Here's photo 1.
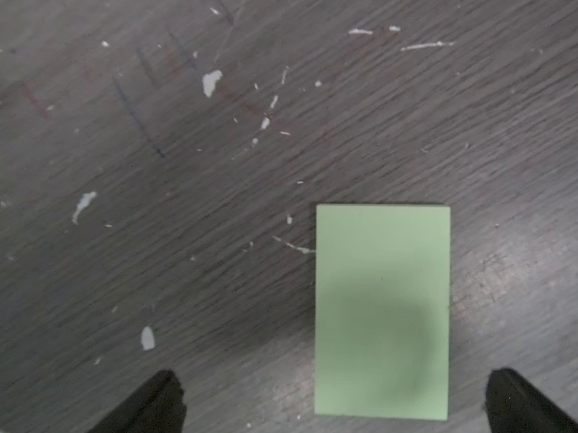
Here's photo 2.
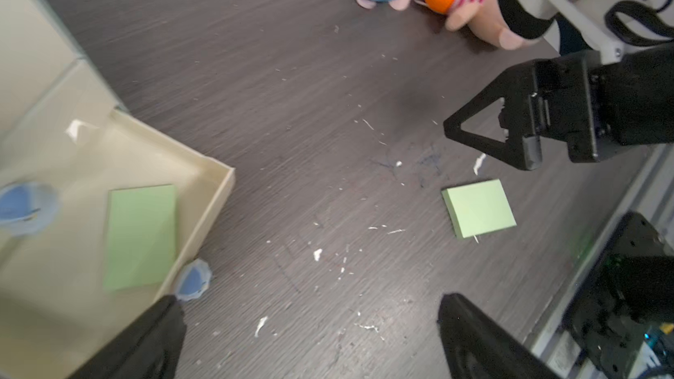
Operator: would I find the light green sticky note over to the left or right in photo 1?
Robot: right
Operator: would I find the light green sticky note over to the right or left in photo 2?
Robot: left
